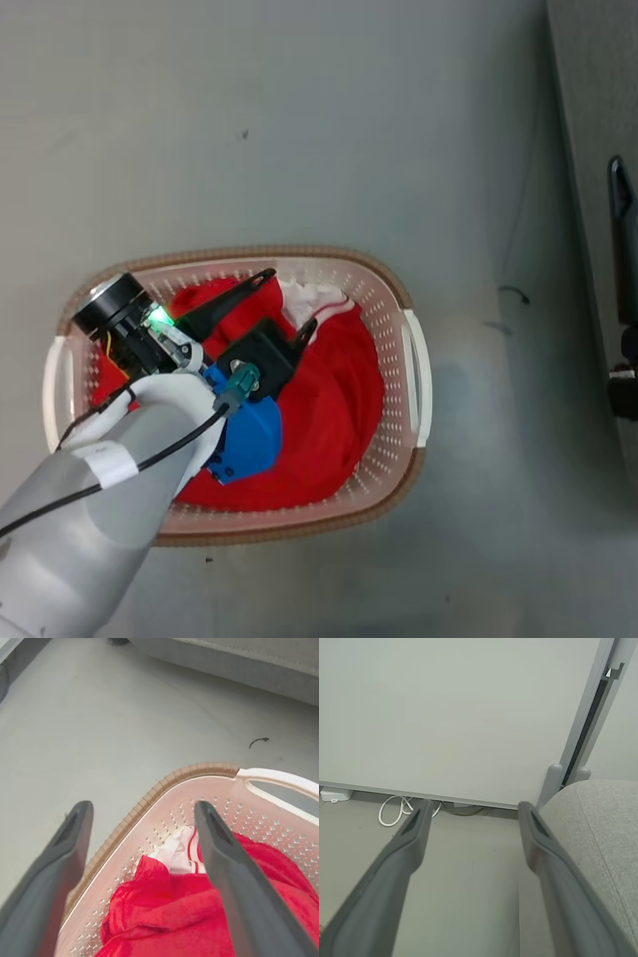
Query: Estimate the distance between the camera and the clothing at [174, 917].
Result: The clothing at [174, 917] sits about 25.2 cm away.
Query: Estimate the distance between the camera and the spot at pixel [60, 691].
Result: The spot at pixel [60, 691] sits about 53.5 cm away.
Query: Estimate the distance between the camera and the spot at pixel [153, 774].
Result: The spot at pixel [153, 774] sits about 42.7 cm away.
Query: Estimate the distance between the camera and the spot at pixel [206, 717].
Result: The spot at pixel [206, 717] sits about 45.2 cm away.
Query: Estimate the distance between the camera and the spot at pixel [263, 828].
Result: The spot at pixel [263, 828] sits about 28.4 cm away.
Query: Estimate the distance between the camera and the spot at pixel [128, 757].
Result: The spot at pixel [128, 757] sits about 44.7 cm away.
